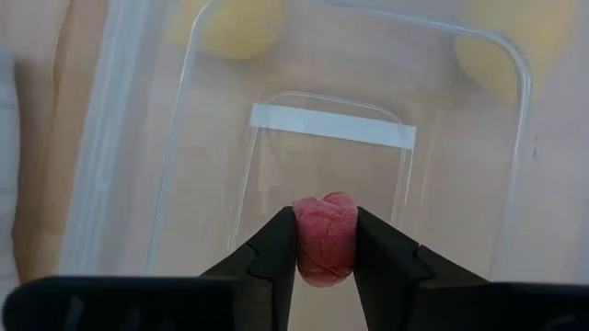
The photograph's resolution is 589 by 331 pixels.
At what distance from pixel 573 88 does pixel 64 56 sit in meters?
0.256

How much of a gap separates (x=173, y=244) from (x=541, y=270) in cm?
18.4

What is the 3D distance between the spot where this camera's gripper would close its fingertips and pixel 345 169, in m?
0.044

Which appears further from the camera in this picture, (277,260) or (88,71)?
(88,71)

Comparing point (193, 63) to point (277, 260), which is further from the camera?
point (193, 63)

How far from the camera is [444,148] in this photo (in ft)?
0.485

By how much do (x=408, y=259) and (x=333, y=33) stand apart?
0.120m

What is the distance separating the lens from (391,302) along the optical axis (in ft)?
0.226

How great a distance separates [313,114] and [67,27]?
0.131 metres

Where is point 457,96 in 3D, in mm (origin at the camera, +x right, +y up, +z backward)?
(80, 36, -148)

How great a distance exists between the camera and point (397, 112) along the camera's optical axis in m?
0.148

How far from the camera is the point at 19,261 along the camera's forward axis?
0.145m

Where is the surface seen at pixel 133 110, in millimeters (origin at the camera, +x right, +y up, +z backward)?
(-81, 29, -148)

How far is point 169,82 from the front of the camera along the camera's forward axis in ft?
0.485

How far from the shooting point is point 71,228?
0.481 feet

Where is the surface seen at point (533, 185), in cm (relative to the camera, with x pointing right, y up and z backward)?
(11.8, -0.8, -14.8)

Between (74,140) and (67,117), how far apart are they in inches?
0.47

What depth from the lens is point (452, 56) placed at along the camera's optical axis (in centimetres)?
14.9

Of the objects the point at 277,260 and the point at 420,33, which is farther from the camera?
the point at 420,33

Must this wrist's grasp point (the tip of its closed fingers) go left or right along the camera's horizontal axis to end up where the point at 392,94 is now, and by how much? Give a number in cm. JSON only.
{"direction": "right", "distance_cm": 3.7}

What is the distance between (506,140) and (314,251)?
12.2 centimetres

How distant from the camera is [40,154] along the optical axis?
0.482 ft

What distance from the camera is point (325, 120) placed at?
14.8 centimetres

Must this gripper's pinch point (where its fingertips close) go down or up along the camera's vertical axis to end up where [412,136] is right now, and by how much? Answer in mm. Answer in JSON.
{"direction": "up", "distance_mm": 35}

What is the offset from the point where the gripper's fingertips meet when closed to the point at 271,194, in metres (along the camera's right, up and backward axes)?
(-0.023, 0.006, -0.038)
